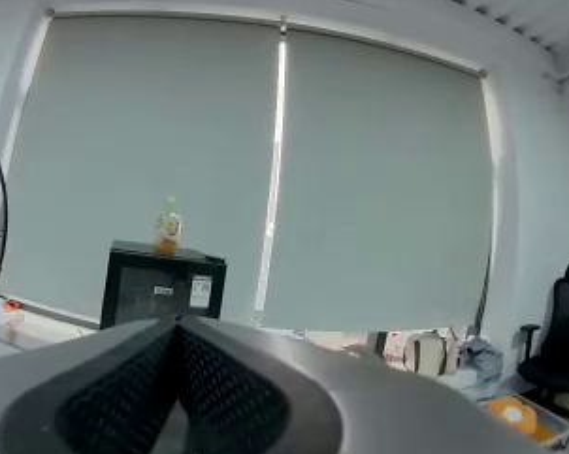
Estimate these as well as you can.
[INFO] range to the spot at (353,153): 6 feet
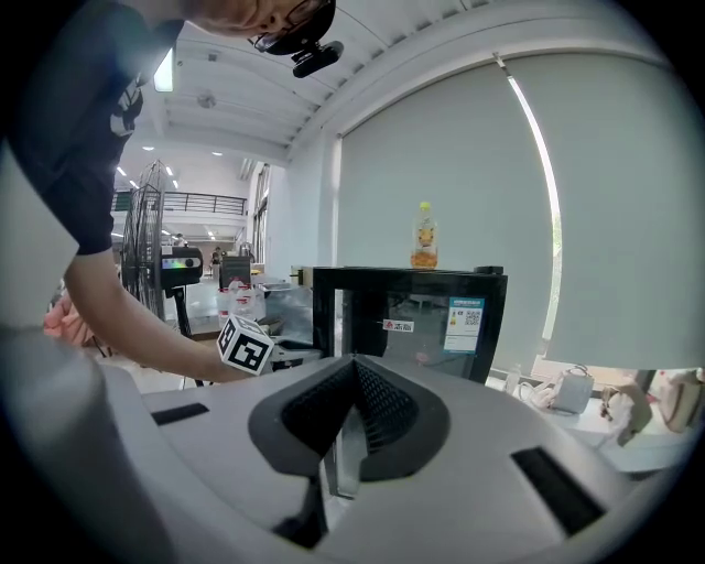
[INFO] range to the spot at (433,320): 1 foot
